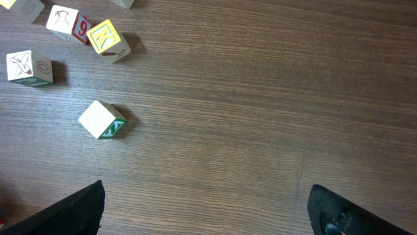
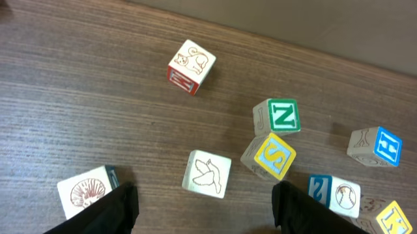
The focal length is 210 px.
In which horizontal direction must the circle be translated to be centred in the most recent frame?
left

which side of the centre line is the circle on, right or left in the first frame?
left

